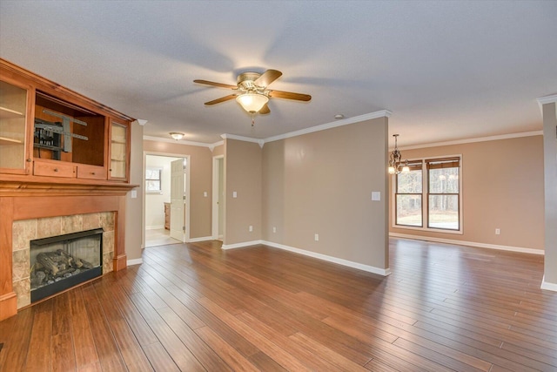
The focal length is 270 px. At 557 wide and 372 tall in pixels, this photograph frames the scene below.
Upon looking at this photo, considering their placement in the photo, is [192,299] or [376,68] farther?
[192,299]

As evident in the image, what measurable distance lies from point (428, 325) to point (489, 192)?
16.0ft

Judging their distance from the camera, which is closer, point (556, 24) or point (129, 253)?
point (556, 24)

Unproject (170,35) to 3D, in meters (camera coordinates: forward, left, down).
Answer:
(2.04, 0.83, -1.16)

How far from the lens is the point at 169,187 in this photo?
356 inches

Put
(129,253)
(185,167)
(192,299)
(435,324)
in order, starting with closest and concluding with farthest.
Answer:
(435,324) → (192,299) → (129,253) → (185,167)

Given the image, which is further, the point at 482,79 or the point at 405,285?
the point at 405,285

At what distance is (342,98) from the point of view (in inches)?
135

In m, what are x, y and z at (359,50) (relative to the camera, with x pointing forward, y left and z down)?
(2.26, -0.68, -1.16)

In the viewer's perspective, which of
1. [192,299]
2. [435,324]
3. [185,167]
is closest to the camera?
[435,324]

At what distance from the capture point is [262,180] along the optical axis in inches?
248

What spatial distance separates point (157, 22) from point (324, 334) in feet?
9.25

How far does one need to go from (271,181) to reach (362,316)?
3.81m

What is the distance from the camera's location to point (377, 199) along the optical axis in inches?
163

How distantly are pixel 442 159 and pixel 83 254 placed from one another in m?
7.63

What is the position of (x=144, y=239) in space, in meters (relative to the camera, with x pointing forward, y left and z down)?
(5.84, 2.96, 1.17)

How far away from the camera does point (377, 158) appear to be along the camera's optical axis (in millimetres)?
4148

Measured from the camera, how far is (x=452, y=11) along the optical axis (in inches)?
69.9

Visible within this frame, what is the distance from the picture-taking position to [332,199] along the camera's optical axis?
481 centimetres

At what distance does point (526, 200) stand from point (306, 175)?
15.1 ft

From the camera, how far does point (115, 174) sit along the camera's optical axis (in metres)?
4.07

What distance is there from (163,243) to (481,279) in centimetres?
617

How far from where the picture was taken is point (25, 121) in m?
2.70
